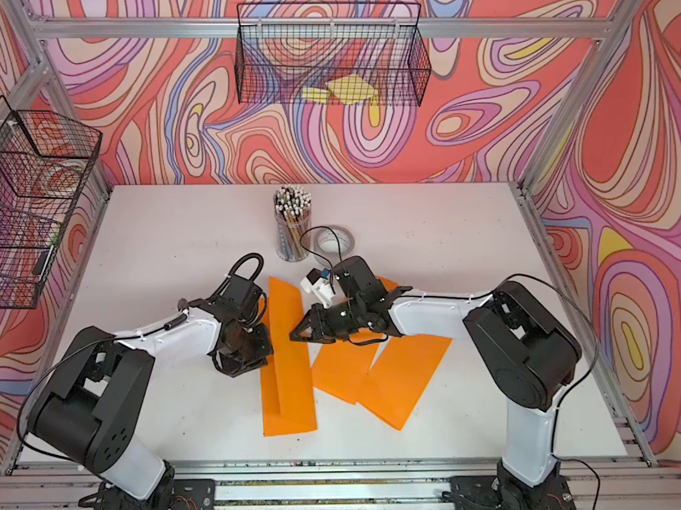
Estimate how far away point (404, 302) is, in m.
0.697
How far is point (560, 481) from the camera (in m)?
0.767
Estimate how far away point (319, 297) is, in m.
0.866
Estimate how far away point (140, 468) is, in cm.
59.4
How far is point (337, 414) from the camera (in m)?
0.848
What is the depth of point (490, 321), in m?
0.530
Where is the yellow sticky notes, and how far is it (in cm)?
(348, 88), 93.1 cm
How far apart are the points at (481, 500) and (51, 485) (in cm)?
74.2
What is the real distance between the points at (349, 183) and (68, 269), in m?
0.771
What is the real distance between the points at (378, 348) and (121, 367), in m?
0.596
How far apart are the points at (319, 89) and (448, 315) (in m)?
0.479
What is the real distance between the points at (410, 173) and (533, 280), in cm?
74.1
